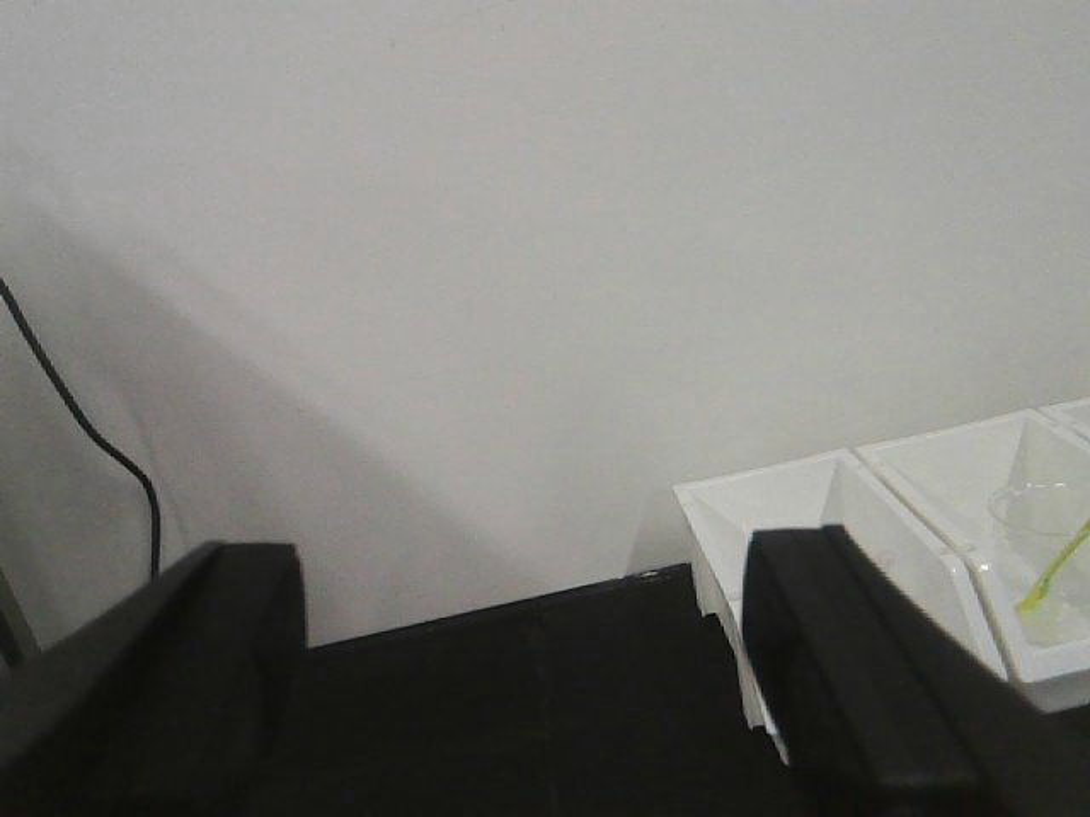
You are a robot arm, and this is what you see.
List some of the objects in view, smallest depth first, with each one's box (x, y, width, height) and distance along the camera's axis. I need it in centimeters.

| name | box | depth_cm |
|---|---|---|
| clear plastic cup | [990, 483, 100, 162] | 70.2 |
| white plastic bin | [674, 451, 331, 283] | 73.3 |
| white plastic bin | [858, 410, 232, 301] | 74.0 |

